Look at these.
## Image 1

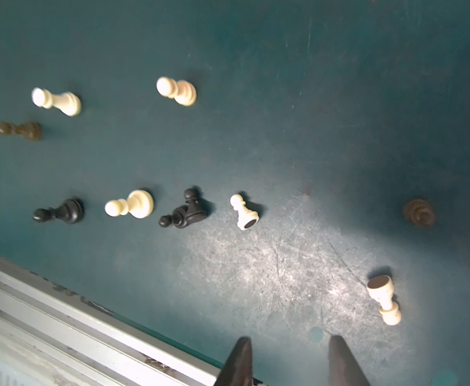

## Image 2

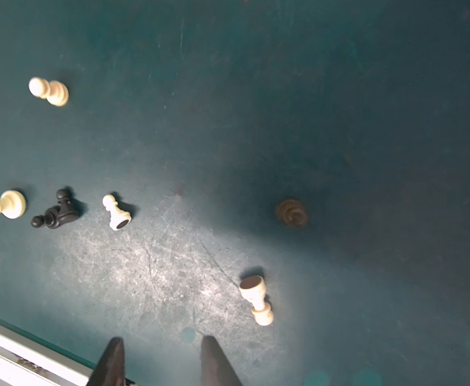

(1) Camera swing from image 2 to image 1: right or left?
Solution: Left
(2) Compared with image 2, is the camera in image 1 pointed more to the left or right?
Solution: Left
